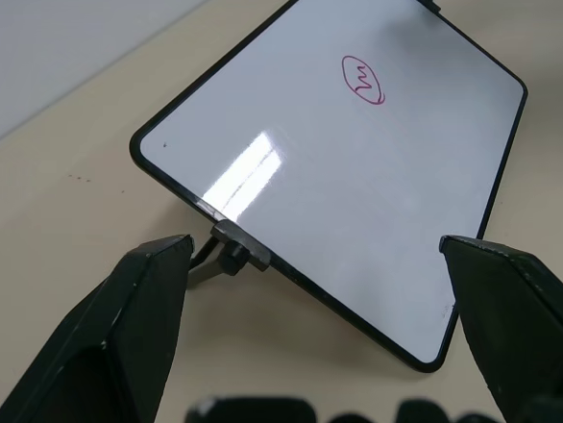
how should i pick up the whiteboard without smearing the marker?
hold it by the black frame
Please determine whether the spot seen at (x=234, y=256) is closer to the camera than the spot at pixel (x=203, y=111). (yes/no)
yes
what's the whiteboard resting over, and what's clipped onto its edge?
the whiteboard is above a beige surface, with a black clamp-like piece attached to its edge.
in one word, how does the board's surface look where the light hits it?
shiny
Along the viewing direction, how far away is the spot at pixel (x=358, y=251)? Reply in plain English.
Approximately 7.1 inches.
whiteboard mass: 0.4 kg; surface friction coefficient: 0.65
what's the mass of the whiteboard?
0.4 kg
